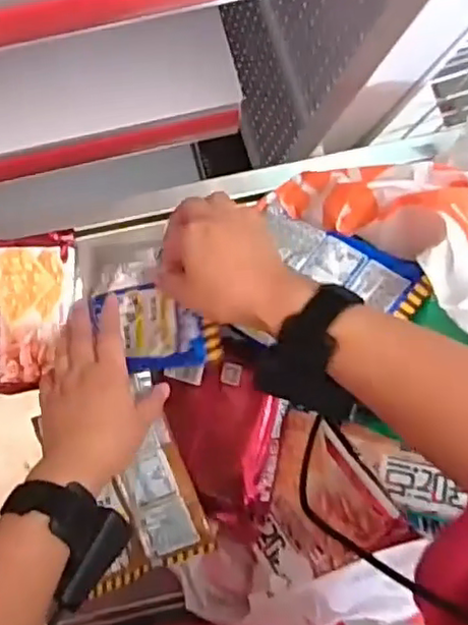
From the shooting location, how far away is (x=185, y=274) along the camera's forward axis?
0.461 metres

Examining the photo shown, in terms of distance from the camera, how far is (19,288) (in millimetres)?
558

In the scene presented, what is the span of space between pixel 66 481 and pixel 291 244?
10.76 inches

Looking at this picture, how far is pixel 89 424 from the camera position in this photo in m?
0.458

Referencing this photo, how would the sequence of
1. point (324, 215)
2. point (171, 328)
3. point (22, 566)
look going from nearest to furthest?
1. point (22, 566)
2. point (171, 328)
3. point (324, 215)

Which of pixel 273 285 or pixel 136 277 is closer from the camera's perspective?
pixel 273 285

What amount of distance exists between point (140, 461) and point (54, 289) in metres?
0.167

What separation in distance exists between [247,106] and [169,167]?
0.172 m

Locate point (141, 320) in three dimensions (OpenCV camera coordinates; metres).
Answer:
(-0.077, 0.006, 0.536)

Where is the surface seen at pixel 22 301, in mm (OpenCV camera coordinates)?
(-187, -10, 559)

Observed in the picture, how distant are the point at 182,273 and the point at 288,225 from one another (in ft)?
0.471

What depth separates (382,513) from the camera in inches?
19.78

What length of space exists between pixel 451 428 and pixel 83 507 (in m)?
0.227

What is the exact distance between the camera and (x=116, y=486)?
1.779 ft

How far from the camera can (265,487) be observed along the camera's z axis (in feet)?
1.761

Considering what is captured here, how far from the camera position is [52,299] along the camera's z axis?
56.5cm

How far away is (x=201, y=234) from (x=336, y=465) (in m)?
0.213

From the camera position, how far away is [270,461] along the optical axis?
1.782 feet

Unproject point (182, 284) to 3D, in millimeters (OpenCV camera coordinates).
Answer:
(-38, -20, 465)

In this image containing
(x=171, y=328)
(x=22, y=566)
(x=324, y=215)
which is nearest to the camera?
(x=22, y=566)

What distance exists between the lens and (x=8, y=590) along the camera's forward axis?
37.2cm

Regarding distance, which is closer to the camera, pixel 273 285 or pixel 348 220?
pixel 273 285

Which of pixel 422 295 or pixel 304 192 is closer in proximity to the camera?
pixel 422 295
